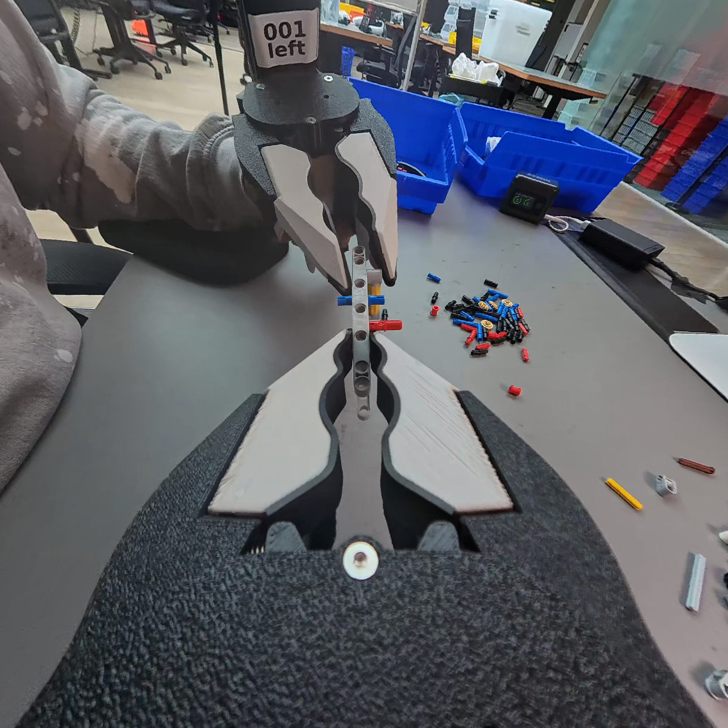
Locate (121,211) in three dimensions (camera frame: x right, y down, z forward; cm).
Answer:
(-24.1, -15.1, 30.3)

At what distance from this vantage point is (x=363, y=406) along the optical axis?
0.129 metres

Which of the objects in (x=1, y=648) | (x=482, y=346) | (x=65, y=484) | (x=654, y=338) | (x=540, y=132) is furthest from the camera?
(x=540, y=132)

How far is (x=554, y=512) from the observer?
2.48 inches

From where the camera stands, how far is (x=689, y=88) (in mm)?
3426

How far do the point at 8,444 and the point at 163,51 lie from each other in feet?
20.062

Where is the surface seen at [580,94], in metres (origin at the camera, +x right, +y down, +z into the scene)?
(1.798, -2.236, 2.539)

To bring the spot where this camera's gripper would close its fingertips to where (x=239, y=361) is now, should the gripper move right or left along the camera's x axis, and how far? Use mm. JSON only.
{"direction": "left", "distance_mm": 96}

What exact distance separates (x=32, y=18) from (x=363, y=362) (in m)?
3.868

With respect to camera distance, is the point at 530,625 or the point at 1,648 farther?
the point at 1,648

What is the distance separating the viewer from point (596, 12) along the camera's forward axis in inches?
185.68

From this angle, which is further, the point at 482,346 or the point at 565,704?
the point at 482,346

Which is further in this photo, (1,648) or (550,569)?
(1,648)

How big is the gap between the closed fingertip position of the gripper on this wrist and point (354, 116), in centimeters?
14.6

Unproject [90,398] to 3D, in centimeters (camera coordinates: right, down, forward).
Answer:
(-17.6, 2.2, 19.7)

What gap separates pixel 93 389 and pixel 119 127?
0.815 feet

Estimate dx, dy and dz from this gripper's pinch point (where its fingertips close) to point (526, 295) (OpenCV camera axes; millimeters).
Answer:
(198, -69, 219)

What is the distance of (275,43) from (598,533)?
0.885 feet

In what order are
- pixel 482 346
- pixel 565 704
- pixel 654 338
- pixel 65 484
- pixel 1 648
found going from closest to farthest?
pixel 565 704 < pixel 1 648 < pixel 65 484 < pixel 482 346 < pixel 654 338

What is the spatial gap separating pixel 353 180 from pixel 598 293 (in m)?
0.391

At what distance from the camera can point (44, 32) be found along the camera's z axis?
2206mm

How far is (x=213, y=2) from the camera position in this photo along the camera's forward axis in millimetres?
2049

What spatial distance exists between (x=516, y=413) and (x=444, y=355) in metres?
0.076

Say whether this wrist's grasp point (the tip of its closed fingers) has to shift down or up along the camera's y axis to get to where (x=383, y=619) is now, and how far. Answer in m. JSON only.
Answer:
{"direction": "down", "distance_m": 0.052}

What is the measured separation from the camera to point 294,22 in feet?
0.565

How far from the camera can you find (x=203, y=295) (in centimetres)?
27.6

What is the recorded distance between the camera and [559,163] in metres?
0.551
